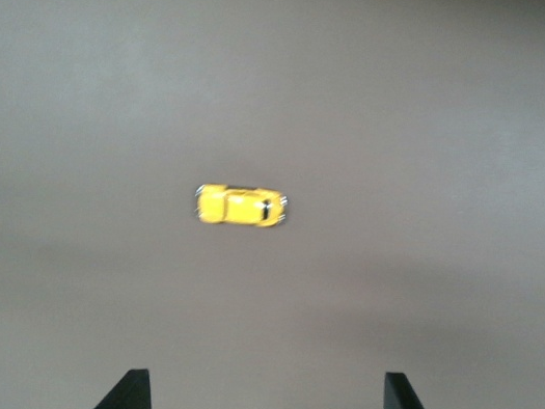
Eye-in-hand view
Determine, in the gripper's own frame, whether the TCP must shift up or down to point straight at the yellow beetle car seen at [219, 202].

up

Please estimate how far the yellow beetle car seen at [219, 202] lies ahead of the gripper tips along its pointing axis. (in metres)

0.342

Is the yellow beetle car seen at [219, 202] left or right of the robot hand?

left

